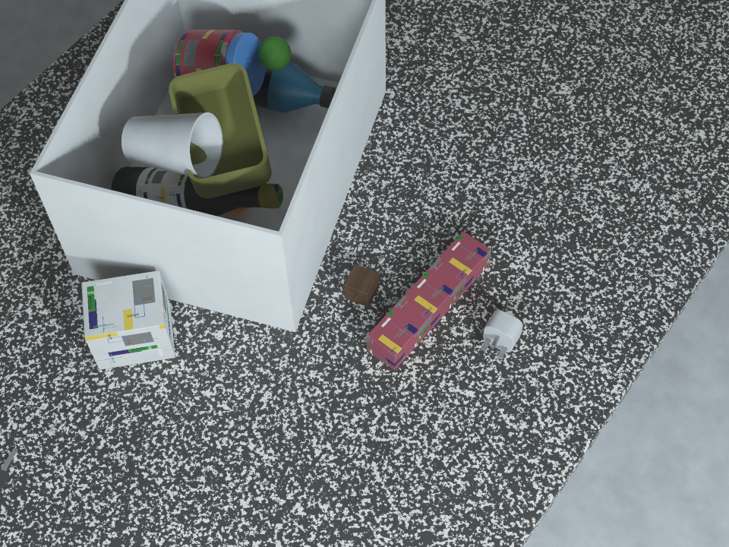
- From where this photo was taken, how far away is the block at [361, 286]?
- Approx. 1.47 m
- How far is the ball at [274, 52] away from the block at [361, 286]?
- Approx. 0.32 m
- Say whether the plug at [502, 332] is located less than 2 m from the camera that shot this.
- Yes
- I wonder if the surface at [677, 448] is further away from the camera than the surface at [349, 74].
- Yes
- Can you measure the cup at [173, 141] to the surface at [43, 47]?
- Approx. 1.31 m
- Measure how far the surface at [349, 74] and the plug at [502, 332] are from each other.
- Approx. 0.36 m
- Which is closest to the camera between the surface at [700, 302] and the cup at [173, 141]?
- The cup at [173, 141]
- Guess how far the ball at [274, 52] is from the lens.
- Approx. 1.52 m
